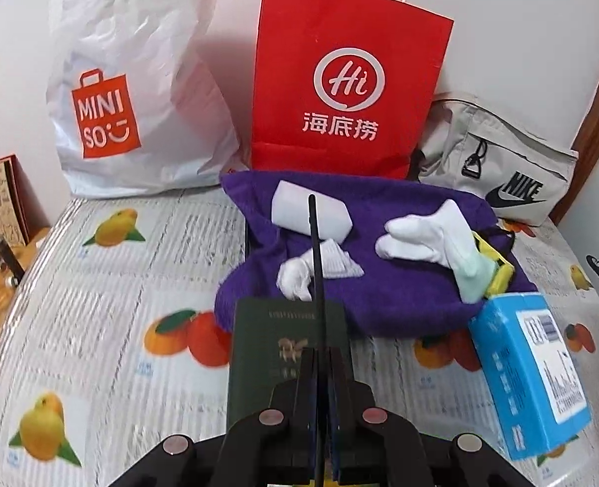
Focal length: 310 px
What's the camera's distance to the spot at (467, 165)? 403 mm
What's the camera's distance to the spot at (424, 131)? 424 mm
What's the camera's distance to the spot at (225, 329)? 243 mm
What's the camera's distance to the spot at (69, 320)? 231 mm
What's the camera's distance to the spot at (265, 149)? 405 mm
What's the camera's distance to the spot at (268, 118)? 372 mm
